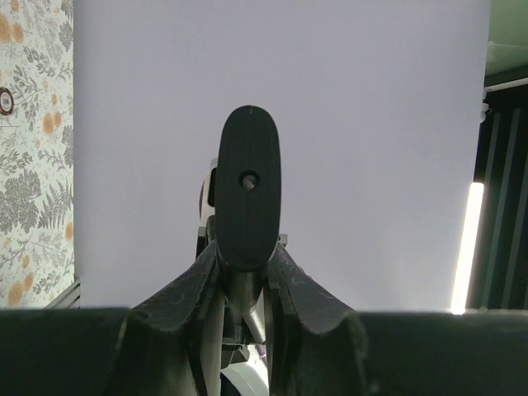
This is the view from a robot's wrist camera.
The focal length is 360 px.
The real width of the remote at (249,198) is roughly 16 mm.
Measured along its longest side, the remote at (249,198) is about 41 mm.
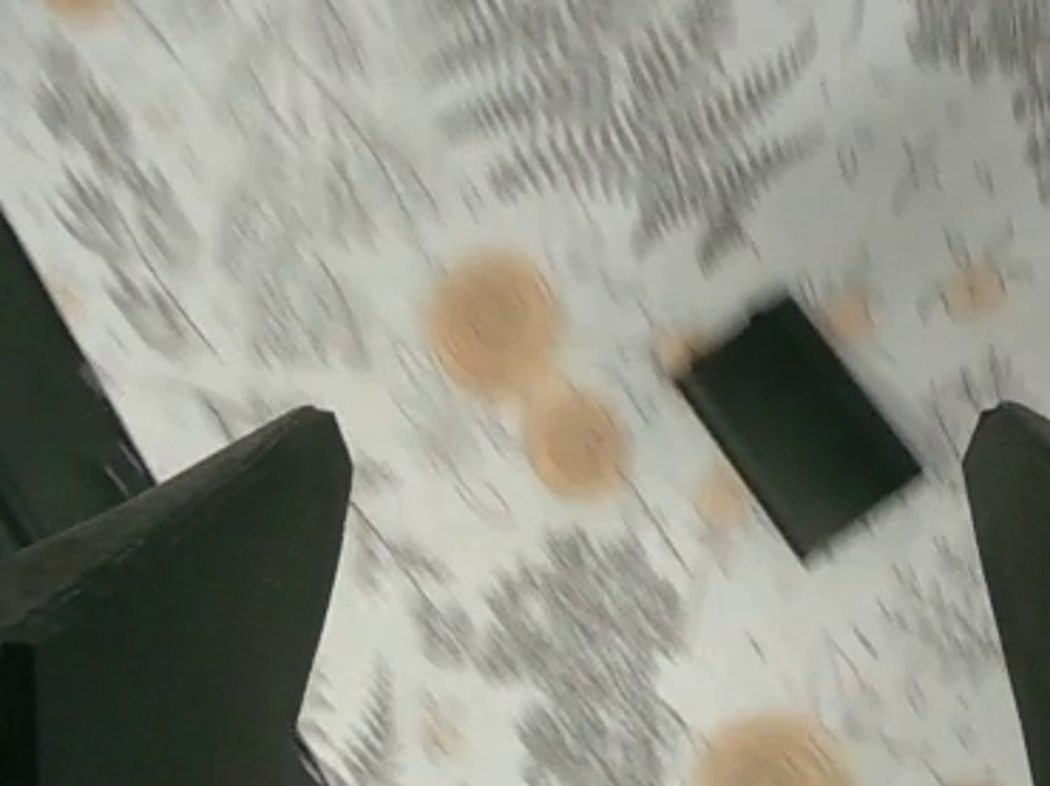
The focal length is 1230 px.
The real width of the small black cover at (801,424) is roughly 39 mm.
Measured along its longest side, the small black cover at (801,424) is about 59 mm.
